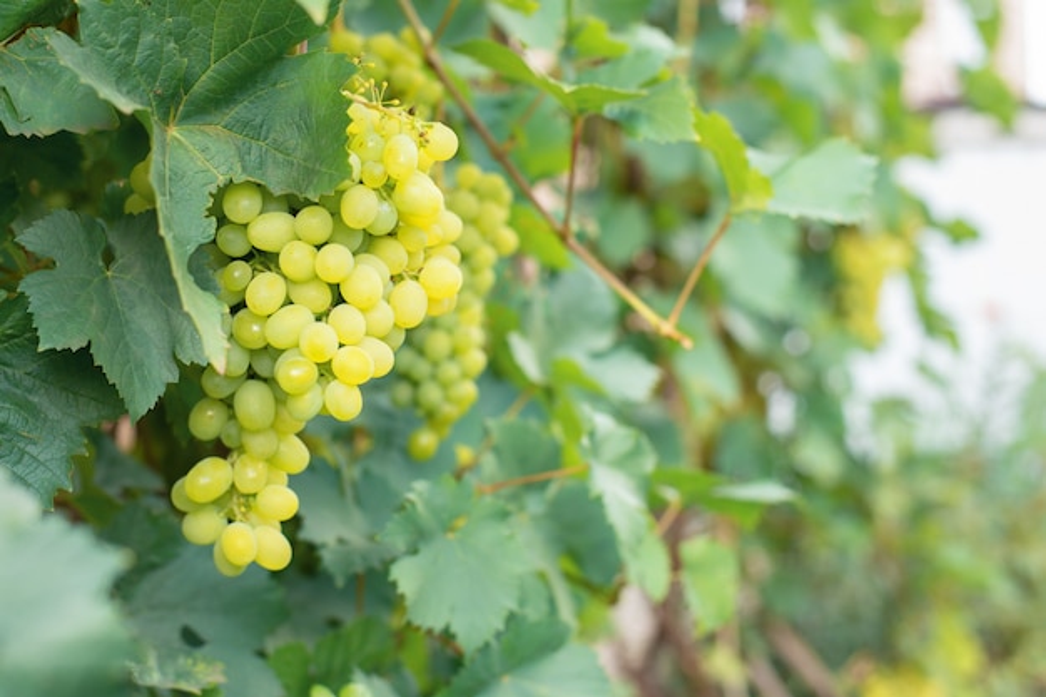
Checking: how far is the grape bunch near x=314, y=321 from my camera right now, in cm?

around 65.5 centimetres

In terms of distance to the camera, which is greater: pixel x=343, y=320 or the grape stem near x=532, y=478?

the grape stem near x=532, y=478

How far back from the lens is the grape leaf near x=111, y=301, in cm?

around 65.4 centimetres

Which is farther from the spot the photo was taken from, the thin twig near x=697, y=271 or pixel x=236, y=383?

the thin twig near x=697, y=271

Range to pixel x=50, y=241, in cm?

around 65.3 centimetres

pixel x=256, y=61 further than 50 centimetres from cam

yes

How far are the grape leaf near x=111, y=301 and the grape bunch near x=314, y=321 from each other, in cm?

around 8.5 centimetres

